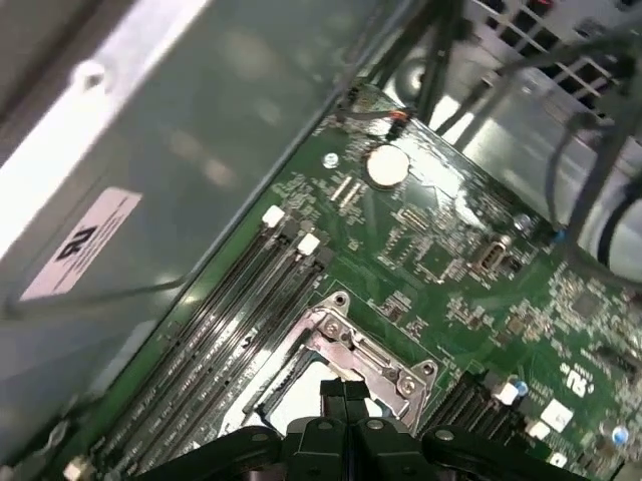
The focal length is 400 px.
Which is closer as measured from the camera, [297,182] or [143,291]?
[143,291]

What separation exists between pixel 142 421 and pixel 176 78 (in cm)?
18.1

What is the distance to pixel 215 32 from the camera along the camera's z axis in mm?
80

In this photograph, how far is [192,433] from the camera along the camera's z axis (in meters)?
0.20

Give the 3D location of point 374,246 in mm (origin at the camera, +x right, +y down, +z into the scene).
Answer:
(27, 0, 203)

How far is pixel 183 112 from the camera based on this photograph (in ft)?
0.29

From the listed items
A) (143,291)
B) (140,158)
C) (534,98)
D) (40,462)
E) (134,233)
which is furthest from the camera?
(534,98)

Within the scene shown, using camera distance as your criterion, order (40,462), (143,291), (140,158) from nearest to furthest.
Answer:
(140,158) → (143,291) → (40,462)

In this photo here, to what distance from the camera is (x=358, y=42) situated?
0.16 meters

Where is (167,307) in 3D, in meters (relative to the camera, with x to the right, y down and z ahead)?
(-0.076, 0.031, 0.196)

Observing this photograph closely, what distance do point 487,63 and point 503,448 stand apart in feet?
0.66

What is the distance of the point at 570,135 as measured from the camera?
0.22 metres

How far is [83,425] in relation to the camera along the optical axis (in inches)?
7.82

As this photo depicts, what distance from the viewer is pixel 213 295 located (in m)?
0.20

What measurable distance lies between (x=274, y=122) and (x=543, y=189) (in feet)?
0.51

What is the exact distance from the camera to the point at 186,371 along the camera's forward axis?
0.654 feet

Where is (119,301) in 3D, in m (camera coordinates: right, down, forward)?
(-0.069, 0.019, 0.136)

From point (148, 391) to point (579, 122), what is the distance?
0.886ft

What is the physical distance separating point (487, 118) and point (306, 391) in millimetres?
175

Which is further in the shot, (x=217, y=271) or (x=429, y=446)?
(x=217, y=271)

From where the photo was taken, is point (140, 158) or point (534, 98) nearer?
point (140, 158)

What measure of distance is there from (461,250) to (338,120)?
0.09 m

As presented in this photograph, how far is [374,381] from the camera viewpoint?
19.5 centimetres
